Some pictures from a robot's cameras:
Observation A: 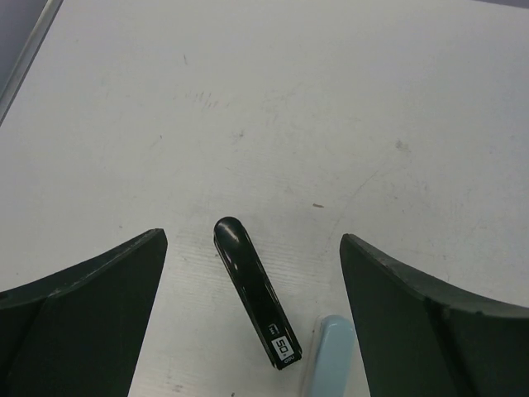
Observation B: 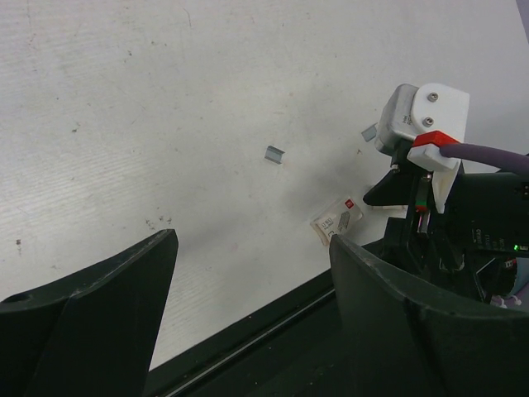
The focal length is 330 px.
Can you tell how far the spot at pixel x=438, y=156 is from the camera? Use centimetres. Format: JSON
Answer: {"result_cm": 17.9}
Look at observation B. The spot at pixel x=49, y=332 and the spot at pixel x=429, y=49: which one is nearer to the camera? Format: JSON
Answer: {"result": "spot at pixel x=49, y=332"}
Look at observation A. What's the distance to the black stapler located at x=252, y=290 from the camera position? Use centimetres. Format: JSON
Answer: {"result_cm": 28.8}
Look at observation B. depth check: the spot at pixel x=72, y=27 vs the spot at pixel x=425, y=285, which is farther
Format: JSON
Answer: {"result": "spot at pixel x=72, y=27"}
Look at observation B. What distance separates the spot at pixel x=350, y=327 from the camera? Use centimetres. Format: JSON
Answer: {"result_cm": 11.0}
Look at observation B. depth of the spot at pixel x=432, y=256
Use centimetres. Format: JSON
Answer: {"result_cm": 23.6}
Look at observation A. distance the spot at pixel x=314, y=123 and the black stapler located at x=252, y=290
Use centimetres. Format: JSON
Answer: {"result_cm": 21.8}
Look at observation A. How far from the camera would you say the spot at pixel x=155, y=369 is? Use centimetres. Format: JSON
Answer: {"result_cm": 31.1}
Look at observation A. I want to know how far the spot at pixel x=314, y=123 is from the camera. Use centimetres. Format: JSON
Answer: {"result_cm": 39.6}
